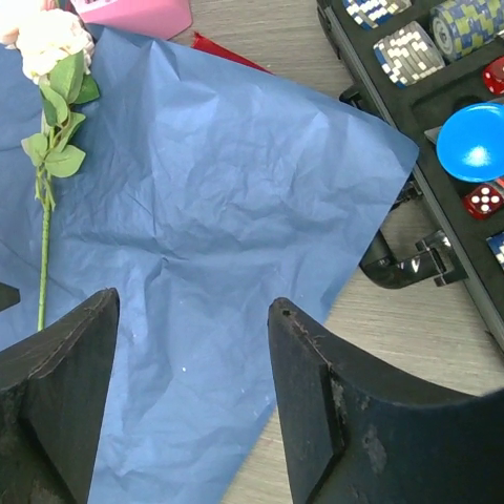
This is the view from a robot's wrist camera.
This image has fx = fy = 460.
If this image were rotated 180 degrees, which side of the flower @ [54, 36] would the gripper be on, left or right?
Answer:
Left
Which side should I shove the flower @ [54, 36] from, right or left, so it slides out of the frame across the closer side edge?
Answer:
Right
